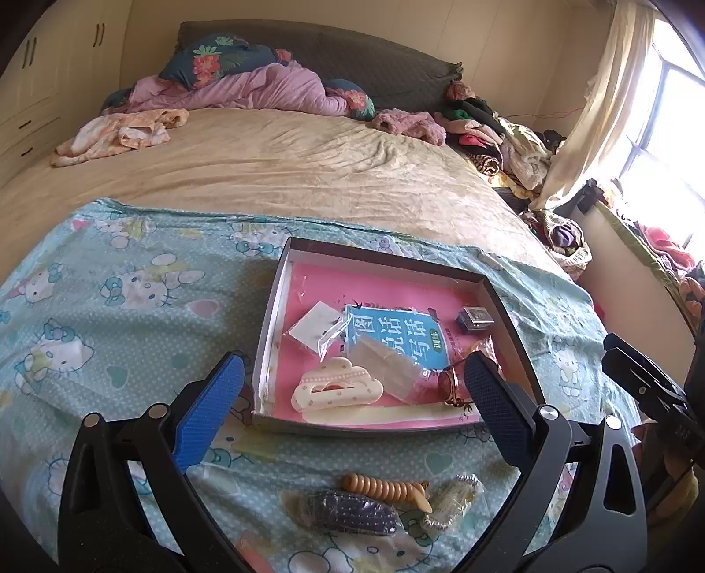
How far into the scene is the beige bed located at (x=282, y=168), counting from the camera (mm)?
around 577 millimeters

